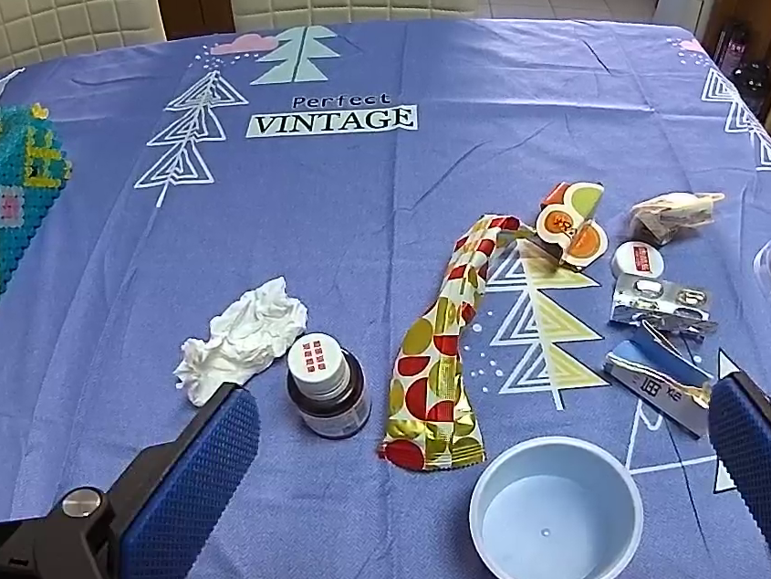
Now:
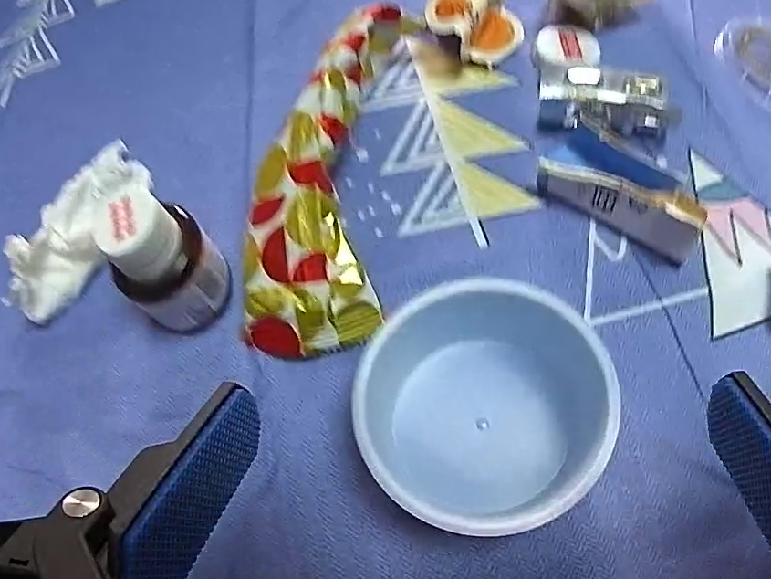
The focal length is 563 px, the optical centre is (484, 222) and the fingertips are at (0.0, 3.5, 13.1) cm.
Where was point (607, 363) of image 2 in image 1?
[637, 500]
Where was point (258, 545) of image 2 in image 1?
out of view
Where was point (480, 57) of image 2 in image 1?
[572, 262]
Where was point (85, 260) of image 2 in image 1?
[248, 367]
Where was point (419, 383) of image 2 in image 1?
[505, 499]
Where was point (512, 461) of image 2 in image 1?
[562, 560]
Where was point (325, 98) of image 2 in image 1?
[464, 290]
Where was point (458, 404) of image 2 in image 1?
[531, 518]
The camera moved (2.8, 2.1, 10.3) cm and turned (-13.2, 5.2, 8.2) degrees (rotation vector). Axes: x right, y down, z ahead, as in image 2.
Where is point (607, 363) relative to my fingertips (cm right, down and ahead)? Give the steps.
Same point in image 1: (637, 500)
Lens distortion: too large to triangulate
Depth by eye ≈ 18.4 cm
Right of the camera ≈ 4.2 cm
Down from the camera ≈ 4.8 cm
From the fingertips = (right, down, depth) − fingertips = (4.2, 4.8, 18.4) − (0.0, 3.5, 13.1) = (4.2, 1.3, 5.3) cm
Between the fingers? no
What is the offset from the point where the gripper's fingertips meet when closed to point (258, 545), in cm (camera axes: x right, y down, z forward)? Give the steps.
Same point in image 1: out of view, so can't triangulate
Depth by eye ≈ 18.6 cm
Right of the camera ≈ -9.1 cm
Down from the camera ≈ 13.0 cm
From the fingertips = (right, down, depth) − fingertips = (-9.1, 13.0, 18.6) − (0.0, 3.5, 13.1) = (-9.1, 9.5, 5.5) cm
Between the fingers? no
